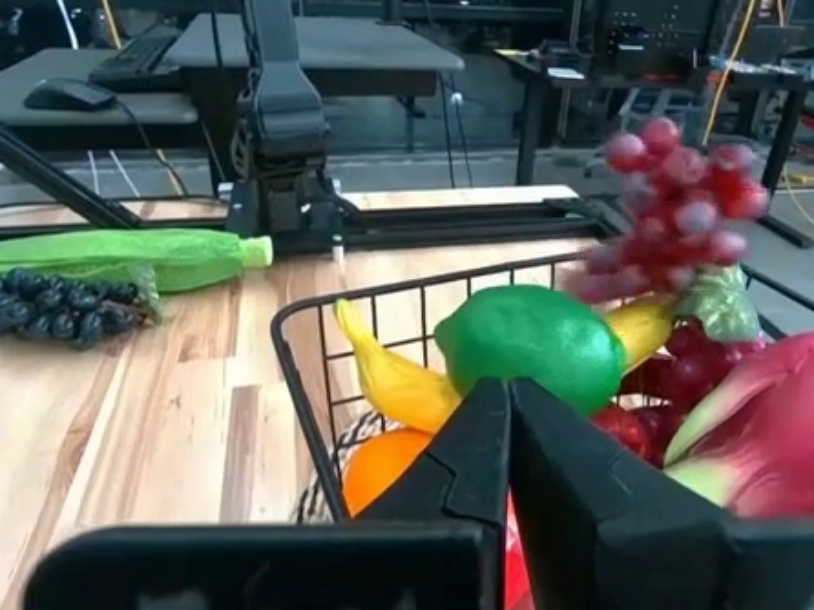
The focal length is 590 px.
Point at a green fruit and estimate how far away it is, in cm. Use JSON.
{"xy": [524, 333], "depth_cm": 25.1}
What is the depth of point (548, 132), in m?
3.532
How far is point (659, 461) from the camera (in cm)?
29.4
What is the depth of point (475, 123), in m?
3.534
